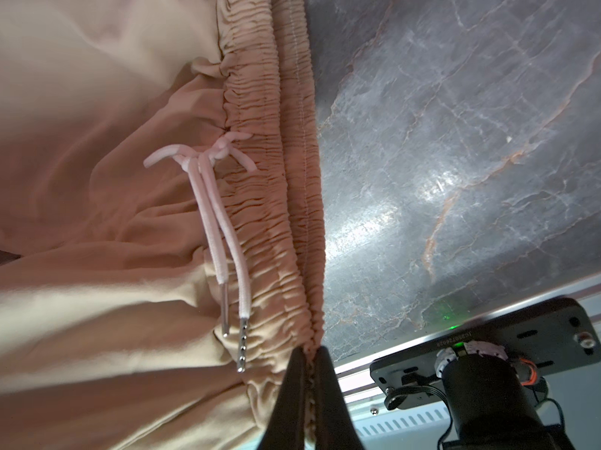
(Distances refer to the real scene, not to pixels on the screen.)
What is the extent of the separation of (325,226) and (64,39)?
22.9 cm

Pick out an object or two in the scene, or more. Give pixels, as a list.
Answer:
- white drawstring [215,218]
- gathered waistband [292,195]

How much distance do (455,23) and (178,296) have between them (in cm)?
22.4

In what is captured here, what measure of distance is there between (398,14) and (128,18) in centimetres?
17.7

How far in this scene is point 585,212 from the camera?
0.601ft

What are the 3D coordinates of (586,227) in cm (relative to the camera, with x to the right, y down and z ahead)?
(21.8, 0.2, 18.7)

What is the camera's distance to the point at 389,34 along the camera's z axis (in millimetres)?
162

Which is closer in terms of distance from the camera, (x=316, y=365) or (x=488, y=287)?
(x=316, y=365)

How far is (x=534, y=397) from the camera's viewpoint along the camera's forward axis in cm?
25.6

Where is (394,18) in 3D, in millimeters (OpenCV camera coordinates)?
(60, -125, 158)

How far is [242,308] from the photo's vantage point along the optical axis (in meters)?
0.10

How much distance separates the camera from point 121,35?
170 millimetres

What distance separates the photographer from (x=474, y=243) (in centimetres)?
21.0

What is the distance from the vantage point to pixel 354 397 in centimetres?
31.8

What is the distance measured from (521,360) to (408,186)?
7.38 inches

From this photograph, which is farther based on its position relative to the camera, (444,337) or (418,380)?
(418,380)

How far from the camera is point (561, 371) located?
231 millimetres

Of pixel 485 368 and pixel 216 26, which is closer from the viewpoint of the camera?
pixel 216 26
